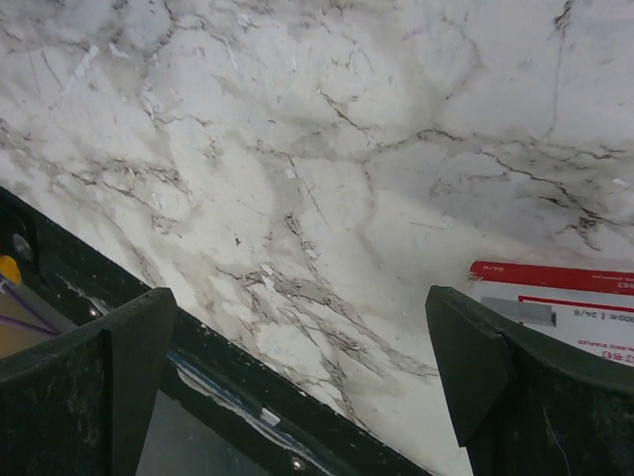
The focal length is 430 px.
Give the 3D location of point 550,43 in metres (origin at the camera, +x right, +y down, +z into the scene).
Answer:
(0.077, -0.065, 0.141)

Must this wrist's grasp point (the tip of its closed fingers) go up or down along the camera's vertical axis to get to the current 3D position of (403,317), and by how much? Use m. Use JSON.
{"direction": "down", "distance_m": 0.022}

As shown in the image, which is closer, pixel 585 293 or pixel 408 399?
pixel 585 293

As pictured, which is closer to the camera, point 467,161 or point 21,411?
point 21,411

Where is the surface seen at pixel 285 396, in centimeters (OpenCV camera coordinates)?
(-2.3, 11.5, 31.1)

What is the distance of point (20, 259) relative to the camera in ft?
1.48

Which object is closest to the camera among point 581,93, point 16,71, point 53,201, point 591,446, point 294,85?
point 591,446

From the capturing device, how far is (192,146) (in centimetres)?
25.1

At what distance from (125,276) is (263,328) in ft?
0.48

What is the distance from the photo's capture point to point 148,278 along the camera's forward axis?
34.1 centimetres

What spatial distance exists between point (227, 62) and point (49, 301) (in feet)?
1.27

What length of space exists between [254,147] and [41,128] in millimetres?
212

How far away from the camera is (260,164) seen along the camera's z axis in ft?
0.75

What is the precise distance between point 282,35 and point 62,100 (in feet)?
0.64

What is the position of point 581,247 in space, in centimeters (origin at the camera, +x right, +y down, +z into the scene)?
(10.1, 0.4, 16.2)

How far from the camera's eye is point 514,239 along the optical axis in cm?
17.4

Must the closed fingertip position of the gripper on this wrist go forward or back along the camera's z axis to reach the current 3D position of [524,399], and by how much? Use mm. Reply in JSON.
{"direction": "back", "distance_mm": 68}

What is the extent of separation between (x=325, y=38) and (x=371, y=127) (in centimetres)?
4.2

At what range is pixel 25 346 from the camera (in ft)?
1.93

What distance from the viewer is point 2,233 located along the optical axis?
17.41 inches

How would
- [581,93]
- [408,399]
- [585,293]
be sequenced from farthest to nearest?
[408,399]
[585,293]
[581,93]

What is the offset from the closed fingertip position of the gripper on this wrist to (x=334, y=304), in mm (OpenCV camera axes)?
(15, 19, 95)

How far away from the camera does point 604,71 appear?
13.6 cm

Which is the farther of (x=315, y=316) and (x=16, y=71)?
(x=16, y=71)

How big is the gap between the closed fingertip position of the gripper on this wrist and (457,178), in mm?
82

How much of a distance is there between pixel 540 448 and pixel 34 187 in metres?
0.43

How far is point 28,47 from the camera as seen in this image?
0.30 meters
